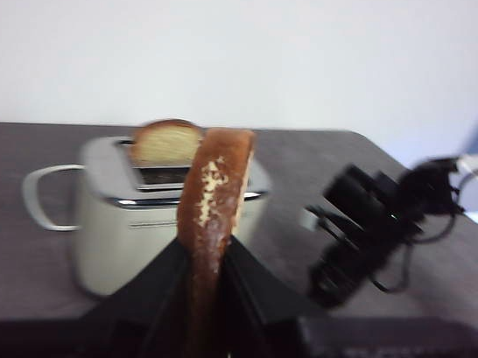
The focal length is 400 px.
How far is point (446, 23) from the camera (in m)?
1.239
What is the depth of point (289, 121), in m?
1.217
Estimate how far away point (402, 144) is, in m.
1.539
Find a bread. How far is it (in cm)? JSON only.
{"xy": [167, 142], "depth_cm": 54.5}
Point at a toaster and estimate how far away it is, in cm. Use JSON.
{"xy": [126, 201], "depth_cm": 45.2}
